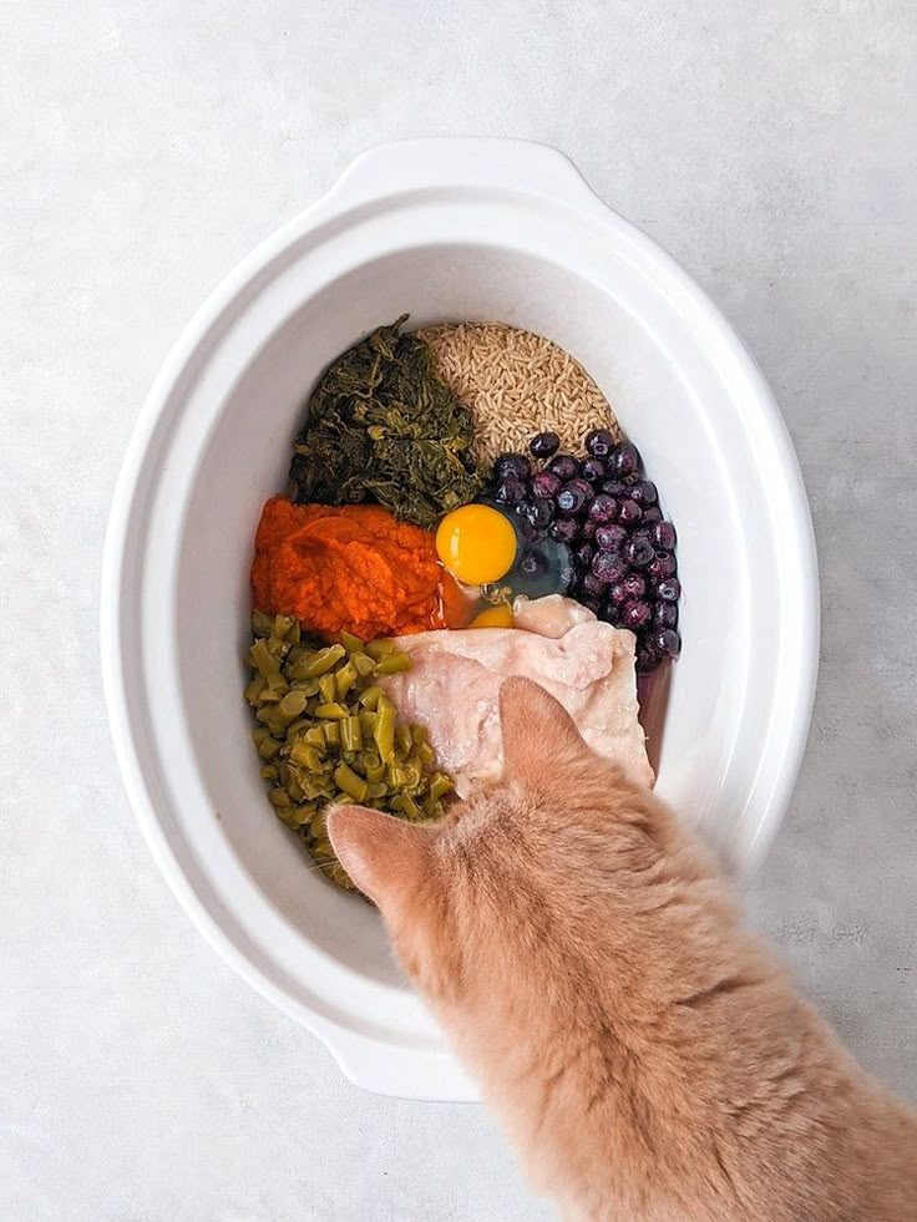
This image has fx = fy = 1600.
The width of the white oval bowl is 26.6 centimeters.
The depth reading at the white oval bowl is 61.0 centimeters.
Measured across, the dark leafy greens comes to 8.1 centimeters.
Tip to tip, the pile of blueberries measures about 10.7 centimeters.
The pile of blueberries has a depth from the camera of 65.6 centimeters.
